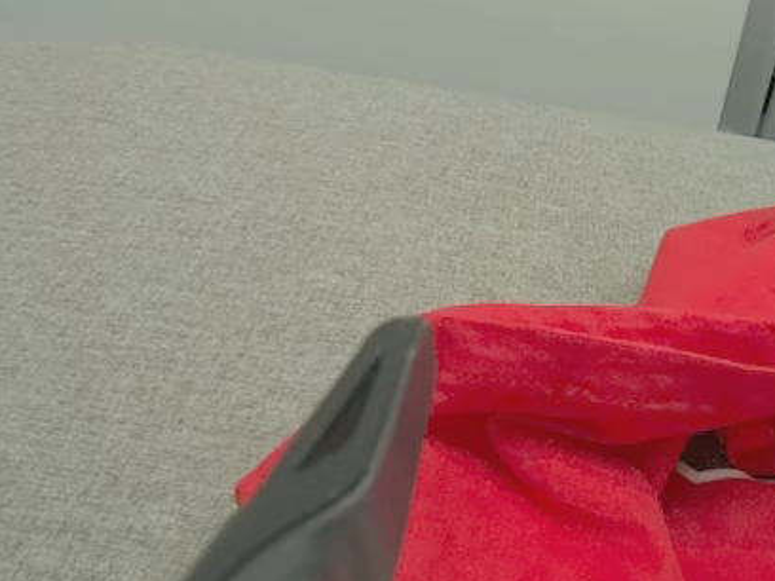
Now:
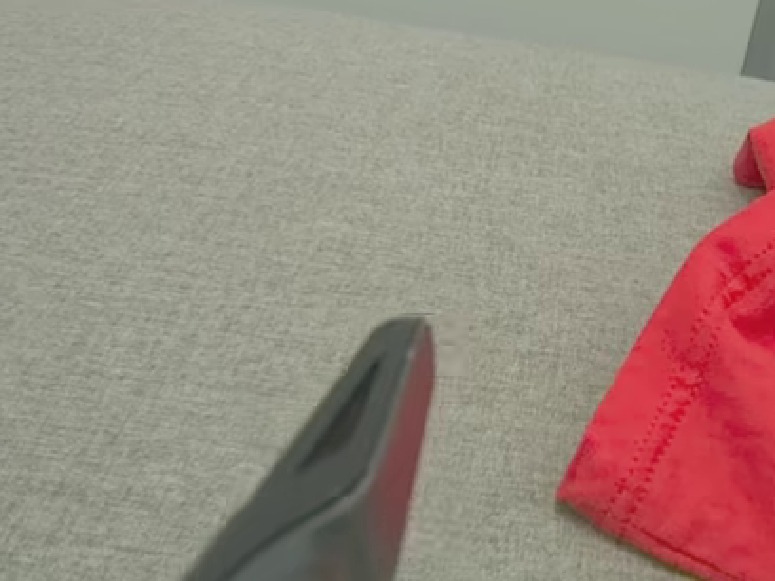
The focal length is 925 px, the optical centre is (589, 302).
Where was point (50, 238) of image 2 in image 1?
[54, 288]
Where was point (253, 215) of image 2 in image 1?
[247, 267]
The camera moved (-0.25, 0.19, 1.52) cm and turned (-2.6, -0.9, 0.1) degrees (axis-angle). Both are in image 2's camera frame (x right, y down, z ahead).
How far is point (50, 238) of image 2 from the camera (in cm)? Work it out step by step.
In image 1: (54, 288)
Lens distortion: small
Corrected for the turn = (54, 288) rotated by (2.6, 0.9, -0.1) degrees = (72, 247)
Disparity in x = 72 − 50 = 22 px
Pixels from centre = 72 − 589 = -517 px
Depth = (focal length × move right − pixels from centre × move ahead) / disparity = (925 × (-0.25) − (-517) × 1.52) / 22 = (-231.25 − (-785.84)) / 22 = 554.59 / 22 = 25.2 cm
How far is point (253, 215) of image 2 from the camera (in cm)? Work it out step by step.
In image 1: (247, 267)
Lens distortion: small
Corrected for the turn = (247, 267) rotated by (2.6, 0.9, -0.1) degrees = (262, 226)
Disparity in y = 226 − 215 = 11 px
Pixels from centre = 226 − 302 = -76 px
Depth = (focal length × move down − pixels from centre × move ahead) / disparity = (925 × 0.19 − (-76) × 1.52) / 11 = (175.75 − (-115.52)) / 11 = 291.27 / 11 = 26.5 cm
